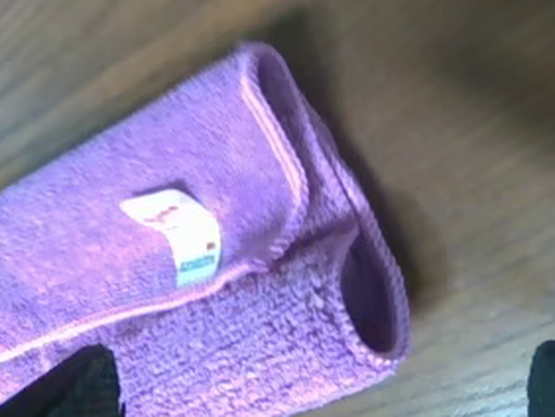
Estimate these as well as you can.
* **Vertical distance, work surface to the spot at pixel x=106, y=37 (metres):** 0.000
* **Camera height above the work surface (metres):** 0.163
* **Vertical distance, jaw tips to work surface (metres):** 0.083
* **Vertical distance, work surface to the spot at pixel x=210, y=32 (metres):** 0.000
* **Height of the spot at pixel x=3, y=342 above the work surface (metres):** 0.026
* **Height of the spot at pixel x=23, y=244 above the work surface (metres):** 0.030
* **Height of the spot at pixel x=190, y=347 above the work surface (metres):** 0.027
